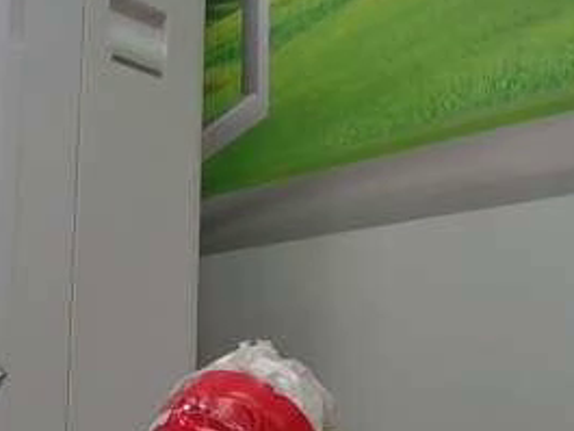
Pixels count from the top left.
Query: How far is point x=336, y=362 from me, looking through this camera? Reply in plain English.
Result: Point x=336, y=362 sits 42 inches from the camera.
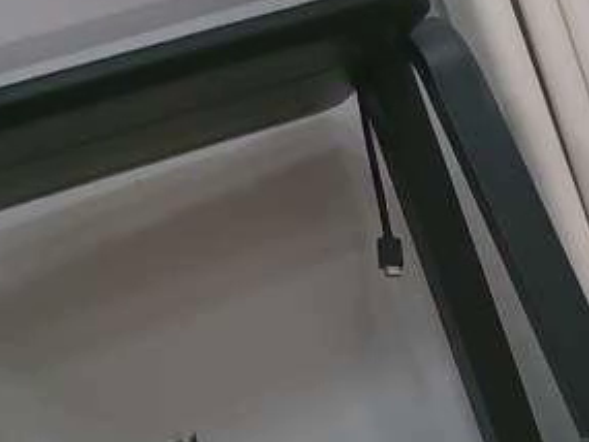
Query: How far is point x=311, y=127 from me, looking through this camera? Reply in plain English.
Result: Point x=311, y=127 sits 33 inches from the camera.
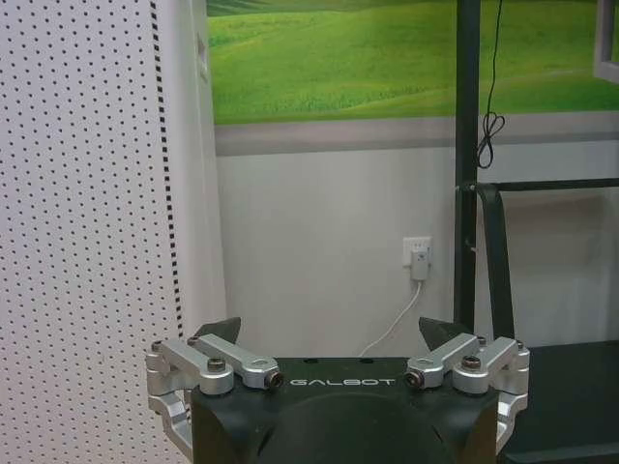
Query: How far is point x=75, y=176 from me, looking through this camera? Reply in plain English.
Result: Point x=75, y=176 sits 21 inches from the camera.
